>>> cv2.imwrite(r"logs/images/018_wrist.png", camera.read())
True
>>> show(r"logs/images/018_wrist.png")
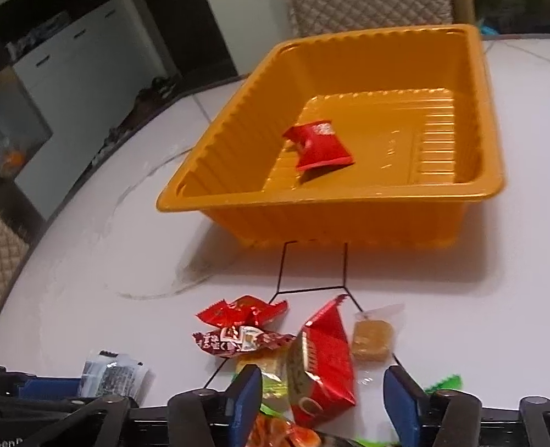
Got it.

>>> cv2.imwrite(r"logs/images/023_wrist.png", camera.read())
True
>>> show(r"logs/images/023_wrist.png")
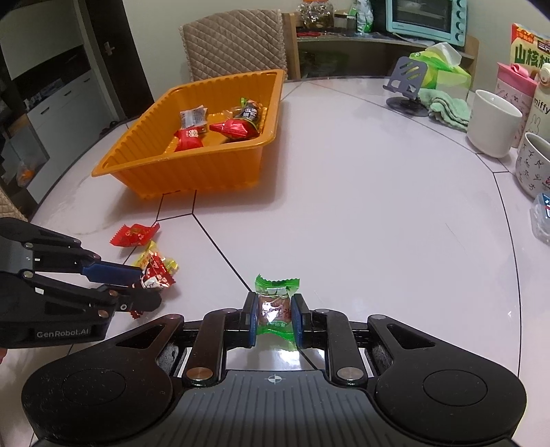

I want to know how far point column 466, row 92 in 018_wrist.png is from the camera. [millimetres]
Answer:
around 304 mm
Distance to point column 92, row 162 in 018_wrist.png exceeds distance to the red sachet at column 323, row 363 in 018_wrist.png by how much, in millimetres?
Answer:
around 2109 mm
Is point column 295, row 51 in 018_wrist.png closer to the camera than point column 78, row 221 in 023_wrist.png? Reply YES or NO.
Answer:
NO
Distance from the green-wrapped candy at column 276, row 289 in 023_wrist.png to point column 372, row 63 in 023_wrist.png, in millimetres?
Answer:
around 1441 mm
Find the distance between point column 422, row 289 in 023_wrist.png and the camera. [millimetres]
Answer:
around 178 mm
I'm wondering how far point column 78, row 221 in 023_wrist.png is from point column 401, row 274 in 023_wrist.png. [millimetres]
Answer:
around 406 mm
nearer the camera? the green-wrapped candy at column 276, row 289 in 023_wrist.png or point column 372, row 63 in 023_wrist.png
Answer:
the green-wrapped candy at column 276, row 289 in 023_wrist.png
